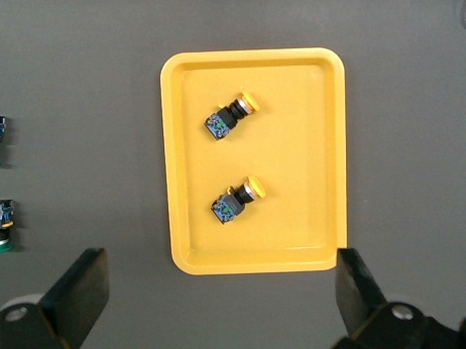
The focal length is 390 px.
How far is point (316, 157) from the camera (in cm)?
60.2
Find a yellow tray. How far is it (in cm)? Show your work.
Location: (289, 143)
Edges: (251, 51), (260, 272)
Apparent span = sqrt((260 - 251)**2 + (272 - 51)**2) = 221 px
True span ~ 33.1 cm
Distance = focal length * true span / apparent span = 390 * 33.1 / 221 = 58.4 cm
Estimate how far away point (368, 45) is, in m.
0.58
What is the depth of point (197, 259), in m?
0.60
